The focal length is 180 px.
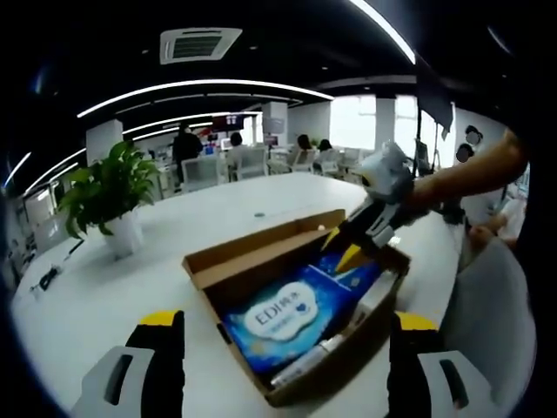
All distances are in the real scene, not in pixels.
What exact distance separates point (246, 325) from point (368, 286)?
0.648 feet

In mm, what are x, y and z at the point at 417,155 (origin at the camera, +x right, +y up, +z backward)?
(744, 424, -810)

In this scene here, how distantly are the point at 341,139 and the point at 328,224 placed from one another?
5.329 meters

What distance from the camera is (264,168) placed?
8.884ft

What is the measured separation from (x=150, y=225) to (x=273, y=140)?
345.1 cm

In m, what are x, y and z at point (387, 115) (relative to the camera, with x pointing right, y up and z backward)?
(2.534, 2.897, -3.541)

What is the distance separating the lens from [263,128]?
3.173 metres

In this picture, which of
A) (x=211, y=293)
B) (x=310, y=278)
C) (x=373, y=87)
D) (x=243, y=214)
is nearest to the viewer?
(x=211, y=293)

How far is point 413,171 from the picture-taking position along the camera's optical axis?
0.962m

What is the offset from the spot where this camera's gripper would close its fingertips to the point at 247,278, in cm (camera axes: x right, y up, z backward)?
(-5.5, -1.9, -12.3)

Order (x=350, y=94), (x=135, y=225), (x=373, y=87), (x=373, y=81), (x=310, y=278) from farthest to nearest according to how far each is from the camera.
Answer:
(x=350, y=94)
(x=373, y=87)
(x=373, y=81)
(x=135, y=225)
(x=310, y=278)

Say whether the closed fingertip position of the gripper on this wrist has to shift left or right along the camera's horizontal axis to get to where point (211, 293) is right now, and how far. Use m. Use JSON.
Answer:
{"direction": "left", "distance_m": 0.099}

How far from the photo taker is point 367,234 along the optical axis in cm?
24.1

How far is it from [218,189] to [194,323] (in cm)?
86.4

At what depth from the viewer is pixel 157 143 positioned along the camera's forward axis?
4.687 meters

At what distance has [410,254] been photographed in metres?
0.411

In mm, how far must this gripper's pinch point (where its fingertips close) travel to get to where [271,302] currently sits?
141

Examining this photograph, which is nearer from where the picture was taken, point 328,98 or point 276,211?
point 276,211

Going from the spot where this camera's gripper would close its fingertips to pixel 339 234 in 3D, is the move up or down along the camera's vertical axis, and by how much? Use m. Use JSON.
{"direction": "up", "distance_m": 0.040}

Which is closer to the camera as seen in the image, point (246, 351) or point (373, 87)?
point (246, 351)

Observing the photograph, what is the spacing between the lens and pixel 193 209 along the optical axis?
0.717 metres

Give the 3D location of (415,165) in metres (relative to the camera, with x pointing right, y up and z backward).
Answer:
(0.817, 0.410, -0.926)

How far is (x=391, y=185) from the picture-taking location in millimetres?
220

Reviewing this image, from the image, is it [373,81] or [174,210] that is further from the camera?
[373,81]

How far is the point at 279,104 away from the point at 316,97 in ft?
4.105

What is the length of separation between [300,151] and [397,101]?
323.9cm

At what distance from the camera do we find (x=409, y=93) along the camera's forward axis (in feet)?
9.011
